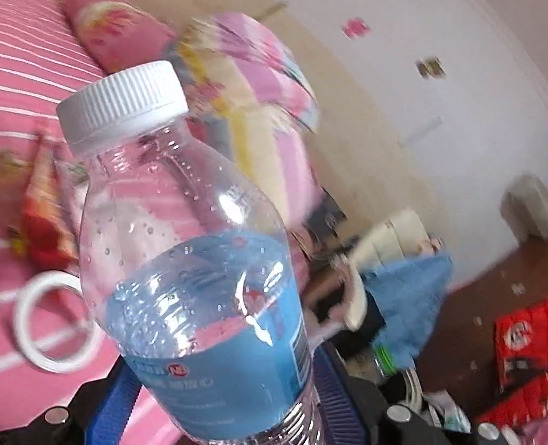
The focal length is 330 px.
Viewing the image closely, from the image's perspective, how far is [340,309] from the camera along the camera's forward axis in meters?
0.951

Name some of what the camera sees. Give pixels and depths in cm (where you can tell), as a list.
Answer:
- folded quilt (252, 95): 76.4 cm
- red snack wrapper (43, 218)

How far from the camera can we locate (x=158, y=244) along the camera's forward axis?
0.074 m

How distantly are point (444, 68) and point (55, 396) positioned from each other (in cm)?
231.3

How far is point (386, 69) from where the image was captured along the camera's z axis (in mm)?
1831

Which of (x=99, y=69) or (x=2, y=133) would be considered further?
(x=99, y=69)

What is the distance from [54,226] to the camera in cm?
26.5

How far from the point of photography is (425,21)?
1735 mm

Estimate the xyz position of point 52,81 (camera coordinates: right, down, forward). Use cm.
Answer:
(-47.7, -34.2, 57.3)

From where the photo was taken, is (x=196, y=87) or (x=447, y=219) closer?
(x=196, y=87)

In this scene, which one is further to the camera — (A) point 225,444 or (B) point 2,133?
(B) point 2,133

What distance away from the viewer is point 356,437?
0.071 m

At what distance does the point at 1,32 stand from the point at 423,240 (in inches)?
66.48

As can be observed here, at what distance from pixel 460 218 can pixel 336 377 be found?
2.028m

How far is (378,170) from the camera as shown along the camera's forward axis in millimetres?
1887

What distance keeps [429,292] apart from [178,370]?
4.974 ft

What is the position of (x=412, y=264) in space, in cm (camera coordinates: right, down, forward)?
(59.8, 16.4, 132.8)

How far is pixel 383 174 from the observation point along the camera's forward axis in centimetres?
188.2
